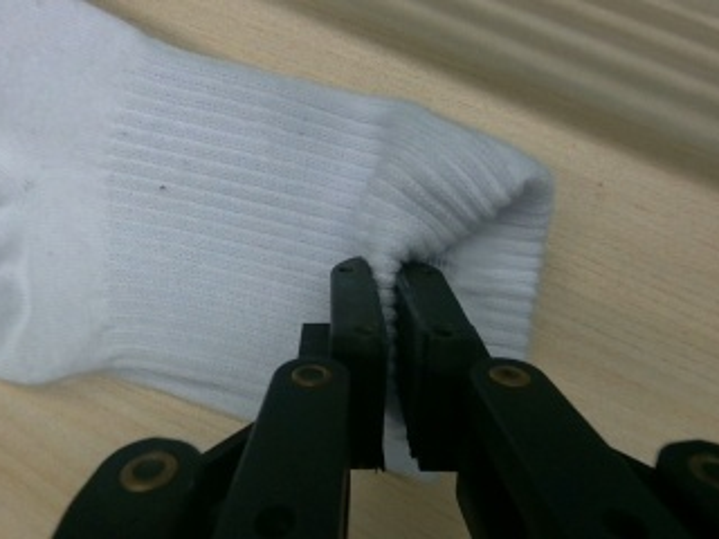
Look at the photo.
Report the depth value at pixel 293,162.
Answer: 3.7 inches
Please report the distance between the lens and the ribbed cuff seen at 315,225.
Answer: 3.7 inches
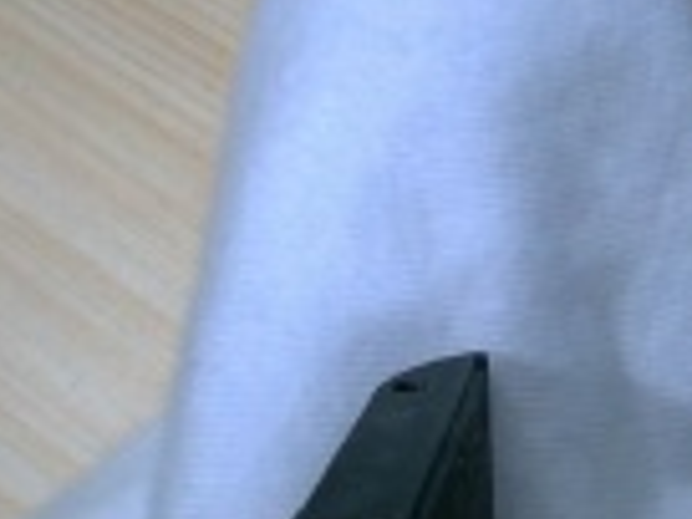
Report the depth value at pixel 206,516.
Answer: 4.0 inches
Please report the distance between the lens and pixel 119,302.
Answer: 7.7 inches
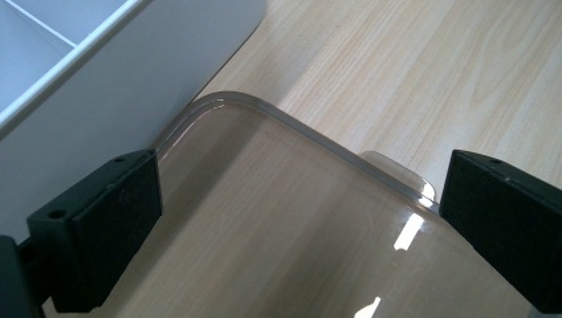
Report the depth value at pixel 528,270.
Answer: 2.6 inches
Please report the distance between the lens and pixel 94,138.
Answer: 4.6 inches
